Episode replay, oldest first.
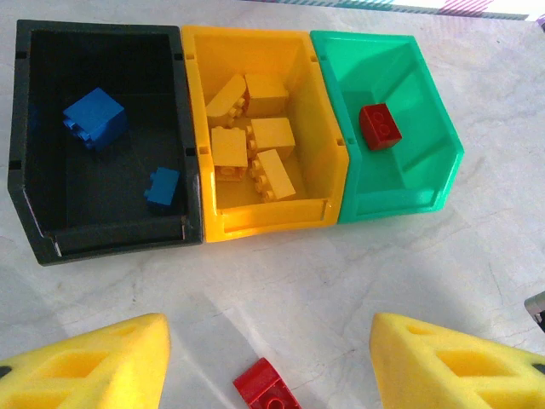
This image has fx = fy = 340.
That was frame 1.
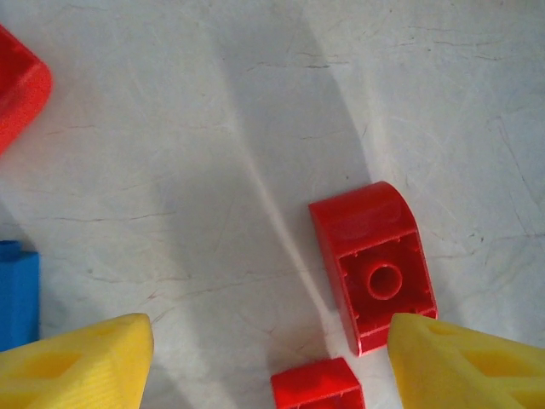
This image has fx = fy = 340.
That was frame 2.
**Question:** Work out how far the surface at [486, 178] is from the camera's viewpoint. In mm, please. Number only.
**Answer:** 142

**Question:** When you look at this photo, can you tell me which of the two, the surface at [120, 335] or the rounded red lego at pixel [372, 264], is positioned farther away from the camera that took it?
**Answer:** rounded red lego at pixel [372, 264]

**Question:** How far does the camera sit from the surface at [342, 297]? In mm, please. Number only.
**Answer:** 119

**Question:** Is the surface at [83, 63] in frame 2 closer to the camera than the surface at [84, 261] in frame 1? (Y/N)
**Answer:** Y

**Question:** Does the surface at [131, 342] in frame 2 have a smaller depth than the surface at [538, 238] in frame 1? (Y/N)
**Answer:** Y

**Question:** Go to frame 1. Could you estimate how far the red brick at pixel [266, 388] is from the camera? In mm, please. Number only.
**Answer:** 252

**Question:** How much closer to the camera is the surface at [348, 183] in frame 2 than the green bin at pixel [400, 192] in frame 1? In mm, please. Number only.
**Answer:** 183

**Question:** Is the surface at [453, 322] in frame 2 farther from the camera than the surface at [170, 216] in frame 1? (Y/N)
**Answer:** N

